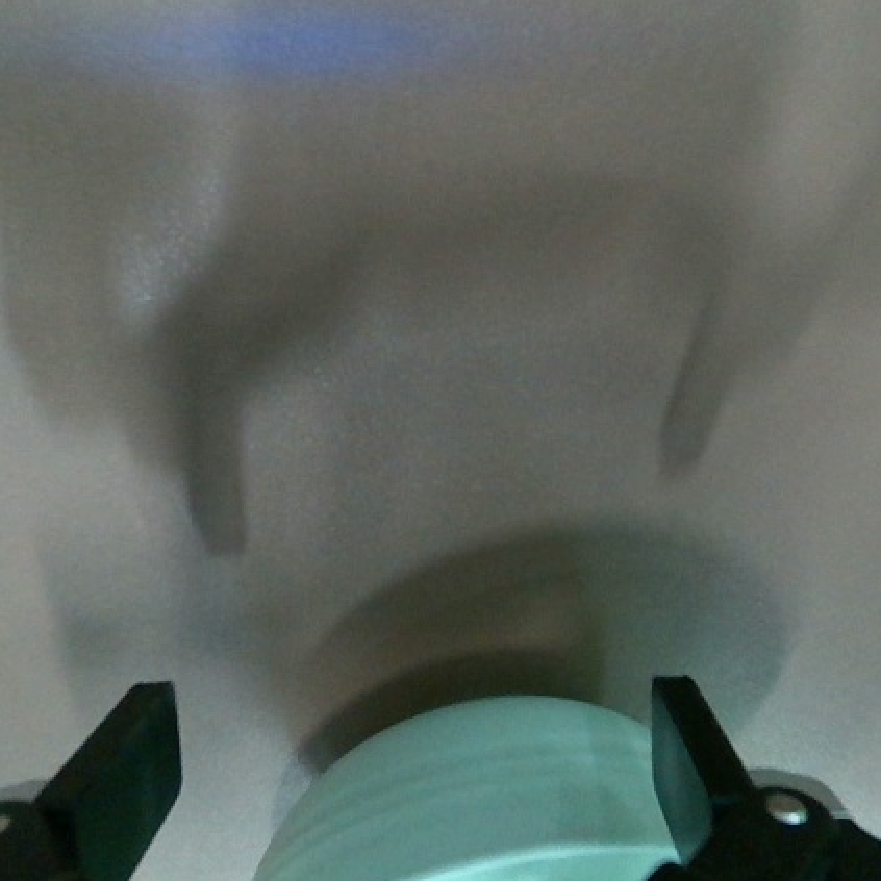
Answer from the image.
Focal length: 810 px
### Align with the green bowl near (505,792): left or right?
right

